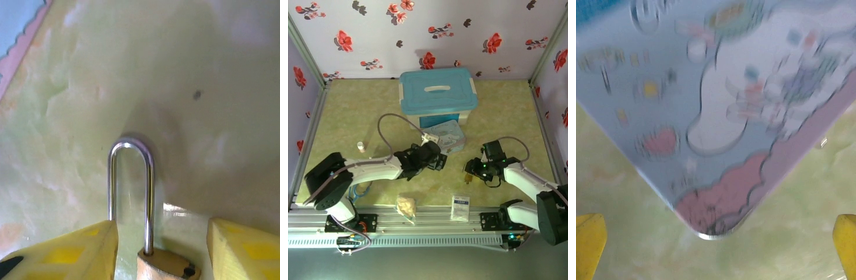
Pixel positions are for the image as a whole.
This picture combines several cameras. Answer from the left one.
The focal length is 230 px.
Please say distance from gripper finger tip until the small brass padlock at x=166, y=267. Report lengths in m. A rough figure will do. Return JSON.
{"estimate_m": 0.02}

